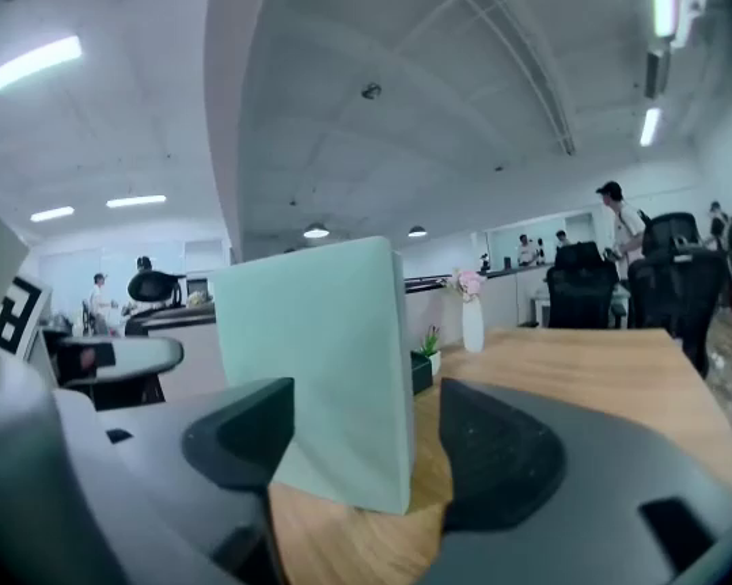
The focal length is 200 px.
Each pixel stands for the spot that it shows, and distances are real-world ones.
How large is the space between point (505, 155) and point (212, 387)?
18.836 ft

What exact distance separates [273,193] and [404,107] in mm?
3541

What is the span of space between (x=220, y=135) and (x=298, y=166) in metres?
3.006

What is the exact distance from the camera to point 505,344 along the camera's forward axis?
0.674 meters

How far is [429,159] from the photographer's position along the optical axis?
3791mm

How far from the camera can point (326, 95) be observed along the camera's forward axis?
2.034m

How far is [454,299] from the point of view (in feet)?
2.626

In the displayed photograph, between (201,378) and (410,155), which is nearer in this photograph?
(201,378)

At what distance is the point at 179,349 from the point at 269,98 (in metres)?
3.354

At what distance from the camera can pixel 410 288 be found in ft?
2.256

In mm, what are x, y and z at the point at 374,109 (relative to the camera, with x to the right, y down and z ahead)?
(124, -2715, 2378)

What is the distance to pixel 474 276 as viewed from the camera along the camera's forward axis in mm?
616

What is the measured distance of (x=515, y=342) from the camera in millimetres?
663

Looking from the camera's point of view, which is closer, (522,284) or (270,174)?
(522,284)

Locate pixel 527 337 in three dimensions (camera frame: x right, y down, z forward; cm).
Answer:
(64.0, 18.7, 68.8)

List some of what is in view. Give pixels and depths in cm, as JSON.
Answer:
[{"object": "small dark planter", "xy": [423, 371], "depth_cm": 48.6}]

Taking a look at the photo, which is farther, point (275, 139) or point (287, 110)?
point (275, 139)

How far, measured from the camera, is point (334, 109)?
230.3cm
